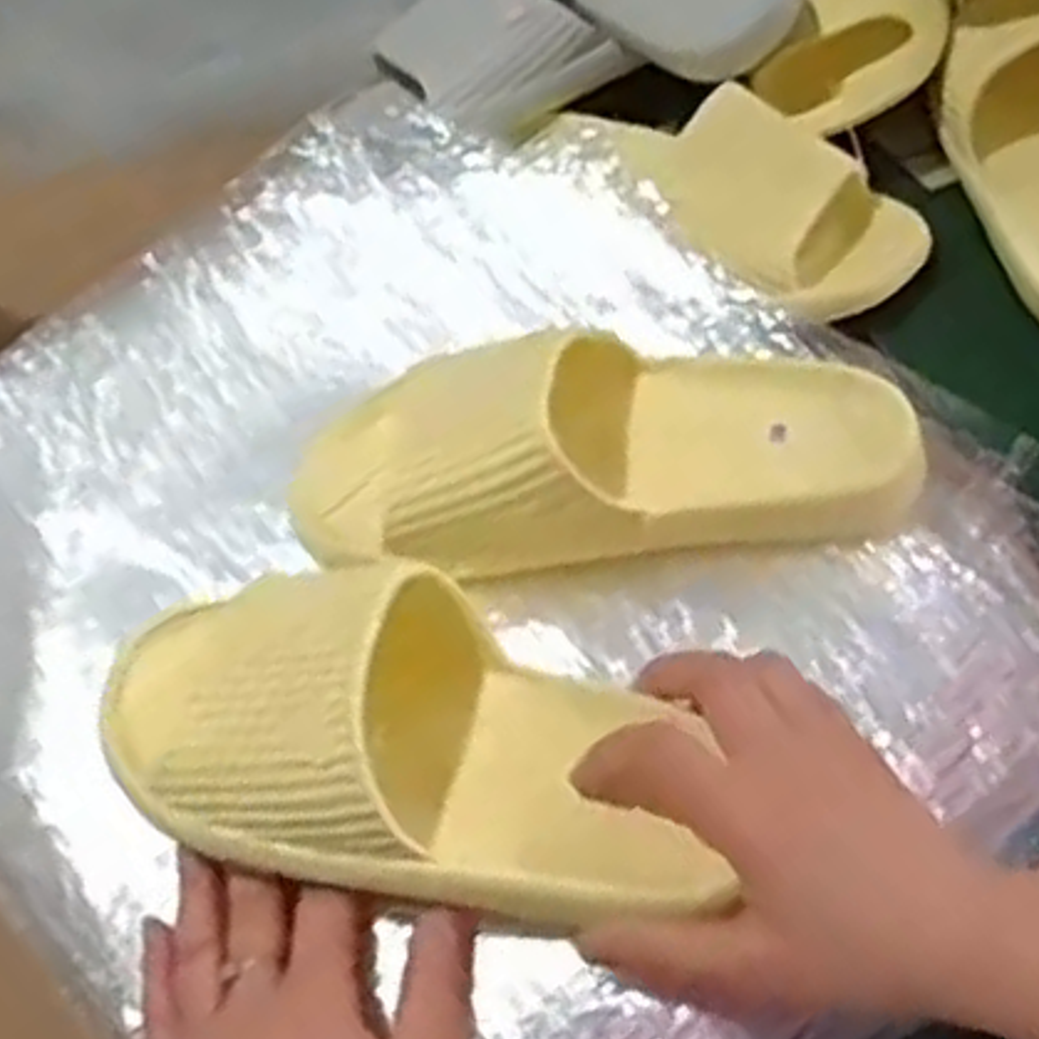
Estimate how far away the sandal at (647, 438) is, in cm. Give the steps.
Opposite edges: (290, 484), (917, 418)
Real span ≈ 25.2 cm
Apparent span = √((917 - 290)² + (484 - 418)²) = 630 px
Focal length ≈ 1440 px
Distance = focal length · real span / apparent span = 1440 · 25.2 / 630 = 57.6 cm
